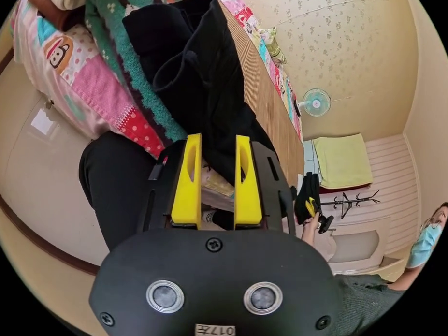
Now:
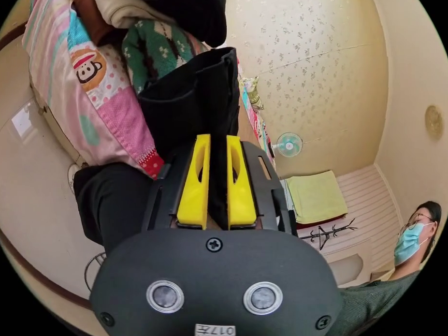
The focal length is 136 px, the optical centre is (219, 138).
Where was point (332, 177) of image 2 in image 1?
[360, 141]
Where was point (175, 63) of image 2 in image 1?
[123, 12]
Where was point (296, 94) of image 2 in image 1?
[321, 45]
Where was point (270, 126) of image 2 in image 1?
[295, 82]
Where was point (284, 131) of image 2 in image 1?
[311, 87]
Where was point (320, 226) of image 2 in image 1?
[344, 193]
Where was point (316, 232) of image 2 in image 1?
[339, 199]
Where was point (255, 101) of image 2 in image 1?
[276, 54]
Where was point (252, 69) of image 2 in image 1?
[269, 20]
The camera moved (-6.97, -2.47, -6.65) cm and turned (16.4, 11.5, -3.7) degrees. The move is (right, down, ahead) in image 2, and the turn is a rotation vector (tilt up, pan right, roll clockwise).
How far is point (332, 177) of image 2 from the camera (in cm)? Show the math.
Match in image 1: (360, 141)
Lens distortion: too large to triangulate
Estimated depth ~ 220.4 cm
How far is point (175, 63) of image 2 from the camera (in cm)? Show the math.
Match in image 1: (123, 12)
Lens distortion: too large to triangulate
Estimated depth ~ 18.6 cm
